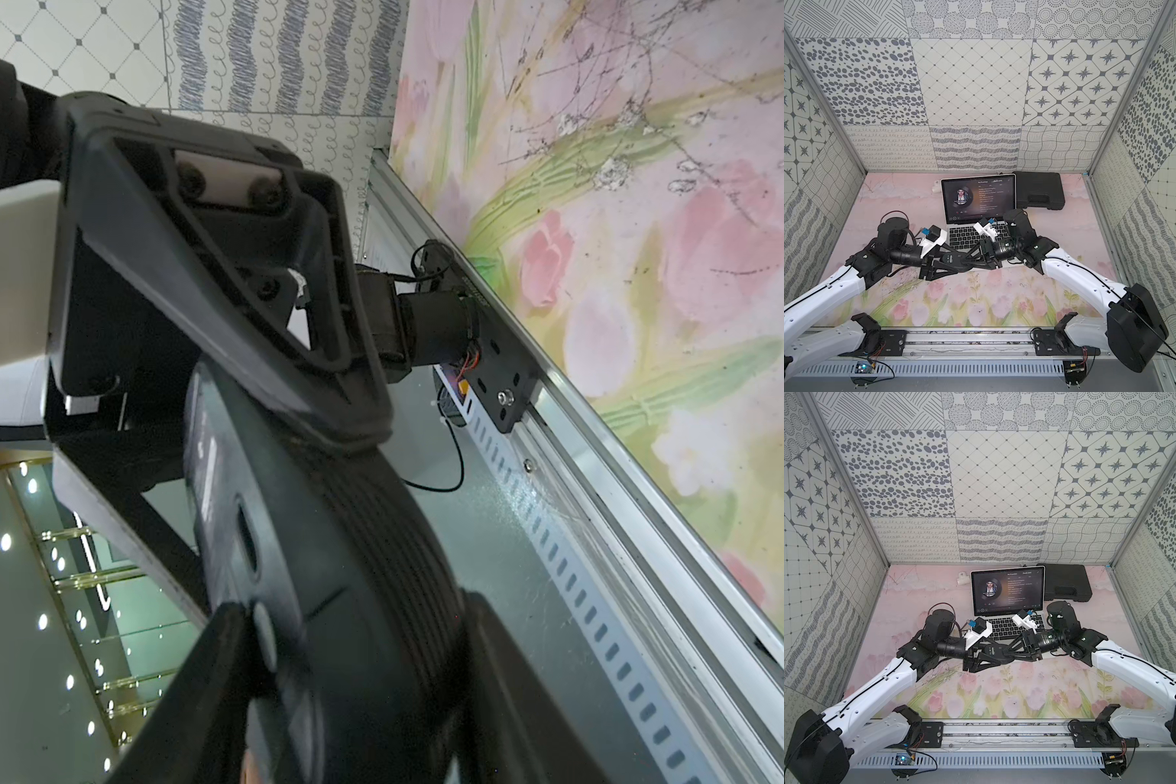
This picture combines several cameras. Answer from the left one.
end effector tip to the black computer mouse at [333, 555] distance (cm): 2.7
